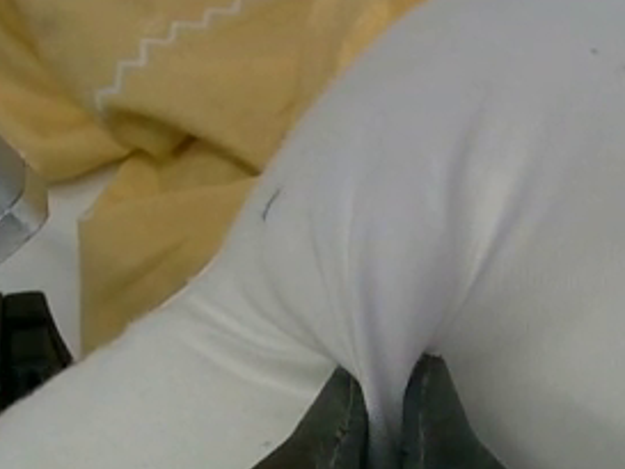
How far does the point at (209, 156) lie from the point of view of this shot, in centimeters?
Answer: The point at (209, 156) appears at a camera distance of 44.2 centimeters.
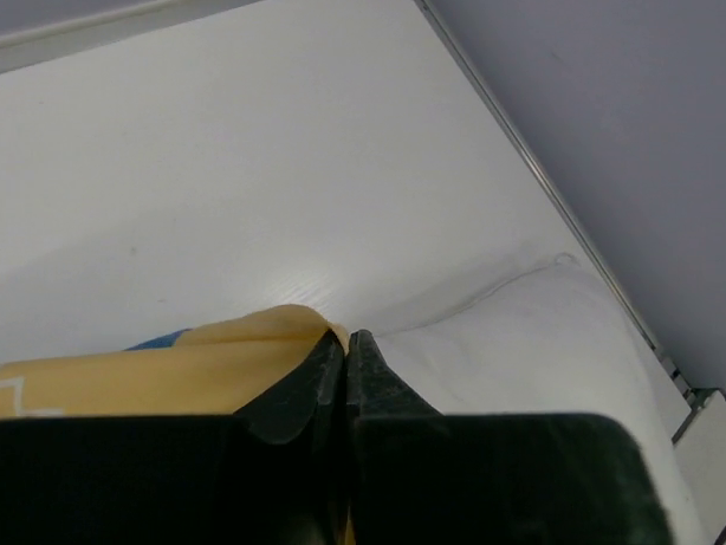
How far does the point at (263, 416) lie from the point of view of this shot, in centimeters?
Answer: The point at (263, 416) appears at a camera distance of 7.6 centimeters.
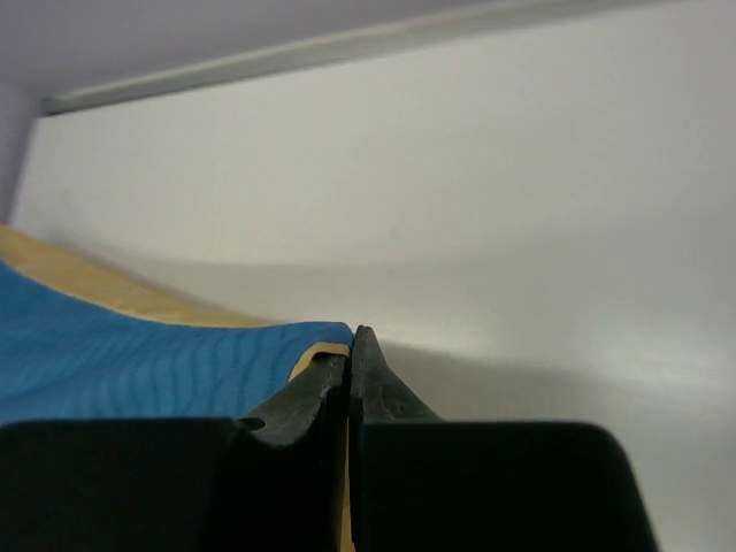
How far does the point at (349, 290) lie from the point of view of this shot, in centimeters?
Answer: The point at (349, 290) appears at a camera distance of 44.0 centimeters.
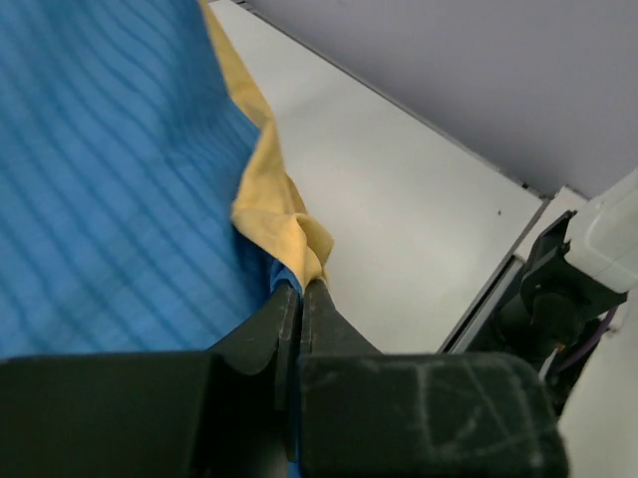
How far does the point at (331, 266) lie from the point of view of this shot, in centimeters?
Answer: The point at (331, 266) appears at a camera distance of 44.0 centimeters.
